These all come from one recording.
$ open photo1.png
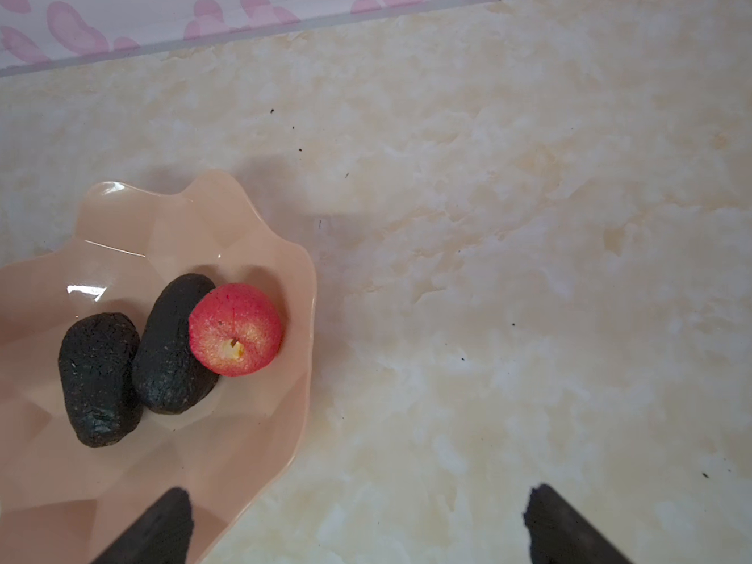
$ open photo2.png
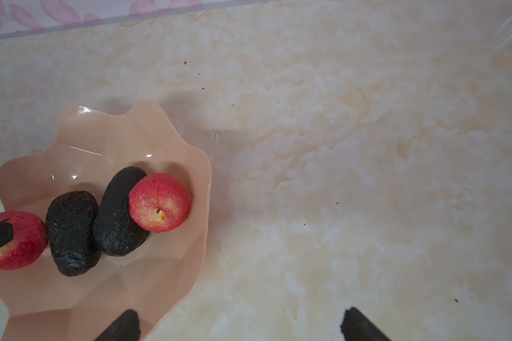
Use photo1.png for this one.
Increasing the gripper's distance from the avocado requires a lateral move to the right.
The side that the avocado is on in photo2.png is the left.
